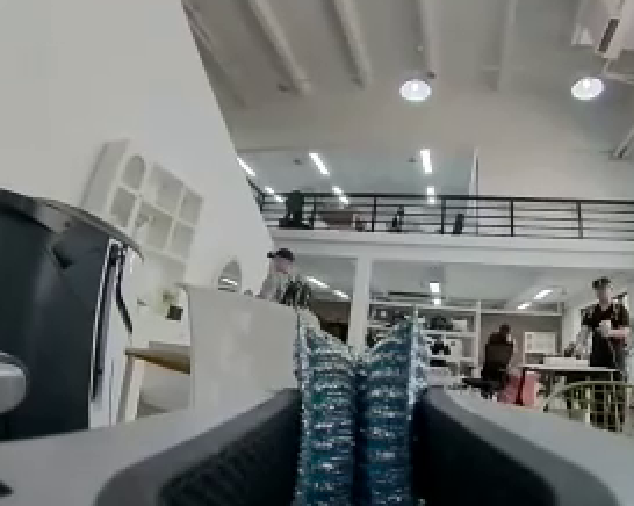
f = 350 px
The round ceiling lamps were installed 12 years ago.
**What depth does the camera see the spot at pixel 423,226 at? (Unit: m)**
Around 5.23m.

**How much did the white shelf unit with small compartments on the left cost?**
I can't tell what the white shelf unit cost from the photo.

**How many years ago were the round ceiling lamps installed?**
The round ceiling lamps were installed 12 years ago.

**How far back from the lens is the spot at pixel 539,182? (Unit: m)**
About 4.52m from the camera.

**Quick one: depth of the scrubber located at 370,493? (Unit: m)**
Close to 0.08m.

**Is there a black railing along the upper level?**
Yes, a black railing runs along the upper level.

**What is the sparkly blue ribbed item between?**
The sparkly blue ribbed item is between the dark jaws of the gripper.

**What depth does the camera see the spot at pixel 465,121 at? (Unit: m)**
I'd estimate 4.92m.

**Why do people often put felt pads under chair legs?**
Felt pads help keep chair legs from scratching the floor and make them quieter to move.

